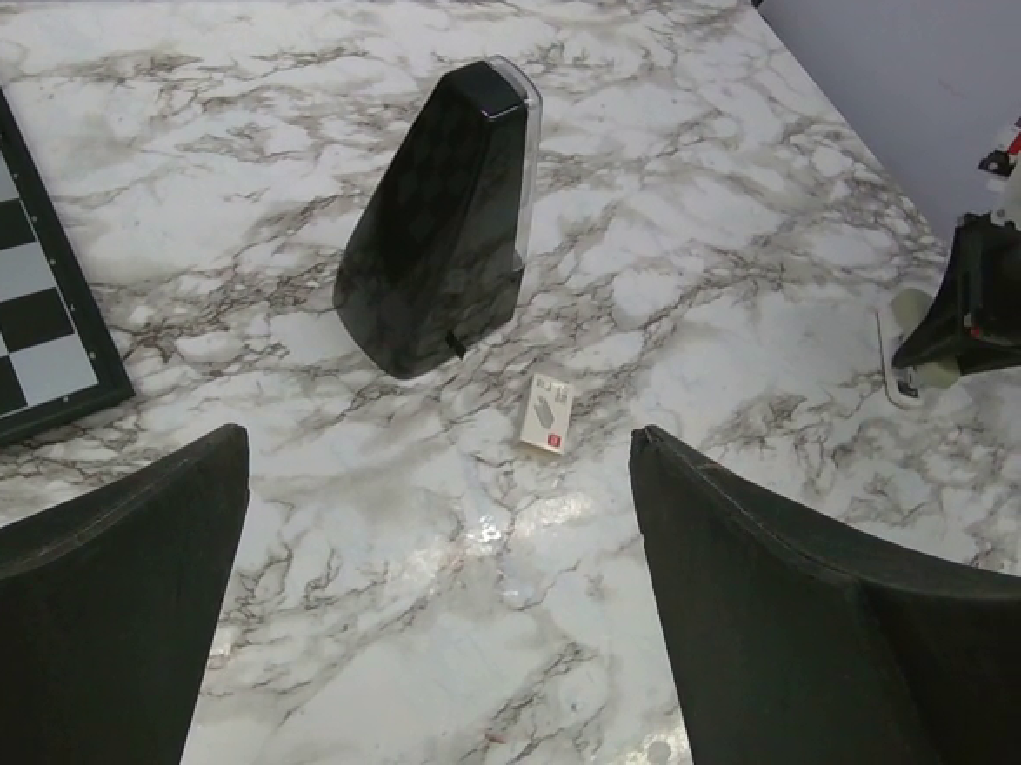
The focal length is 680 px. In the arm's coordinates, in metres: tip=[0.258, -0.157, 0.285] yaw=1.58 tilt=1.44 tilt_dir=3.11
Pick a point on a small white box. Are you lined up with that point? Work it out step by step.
Small white box: at (552, 395)
Spot straight below the gripper: (327, 644)
Gap right in the image: about 0.133 m
Gap up in the image: about 0.162 m
Image right, in the arm's axes = (cos(yaw), sin(yaw)) = (cos(1.58), sin(1.58)) = (-0.009, 1.000)
Image up, in the arm's axes = (-sin(yaw), cos(yaw)) = (-1.000, -0.009)
Move = gap right * image right + gap up * image up = 0.133 * (-0.009, 1.000) + 0.162 * (-1.000, -0.009) = (-0.163, 0.132) m
Target = tip + move = (0.258, -0.157) + (-0.163, 0.132) = (0.095, -0.025) m
Distance to move = sqrt((-0.163)^2 + 0.132^2) = 0.210 m
Lined up (within 0.02 m)? 0.210 >= 0.02, so no
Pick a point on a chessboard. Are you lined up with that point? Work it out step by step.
Chessboard: at (14, 357)
Spot straight below the gripper: (327, 644)
Gap right in the image: about -0.191 m
Gap up in the image: about 0.137 m
Image right, in the arm's axes = (cos(yaw), sin(yaw)) = (cos(1.58), sin(1.58)) = (-0.009, 1.000)
Image up, in the arm's axes = (-sin(yaw), cos(yaw)) = (-1.000, -0.009)
Move = gap right * image right + gap up * image up = -0.191 * (-0.009, 1.000) + 0.137 * (-1.000, -0.009) = (-0.135, -0.192) m
Target = tip + move = (0.258, -0.157) + (-0.135, -0.192) = (0.123, -0.349) m
Distance to move = sqrt((-0.135)^2 + (-0.192)^2) = 0.235 m
Lined up (within 0.02 m)? 0.235 >= 0.02, so no
